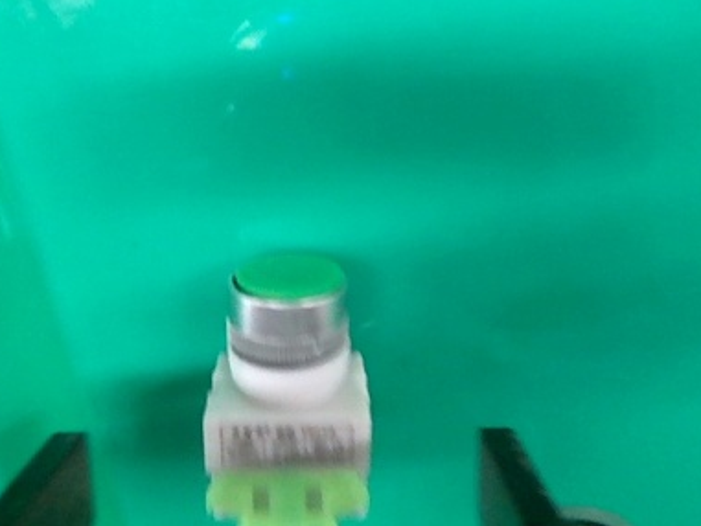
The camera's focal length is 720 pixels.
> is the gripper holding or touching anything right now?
no, the gripper's fingers don't seem to be holding or touching anything.
> What's the distance to the button at pixel <287, 398> from the camera position (inches)?
6.3
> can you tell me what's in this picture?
a push button with a green top, a silver ring and a white body with a light green base sits on a shiny green surface, with dark gripper tips at the bottom edge.
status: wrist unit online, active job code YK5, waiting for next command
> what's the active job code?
it's YK5
> Is the spot at <140, 195> less than 5 inches out from the lens?
No
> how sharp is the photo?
it's pretty blurry, so the printing in the shot can't be read clearly.
> So how far is the button at pixel <287, 398> from the spot at <140, 195> (inches)?
2.3
> depth from camera for the spot at <223, 499>
In inches, please.
6.4
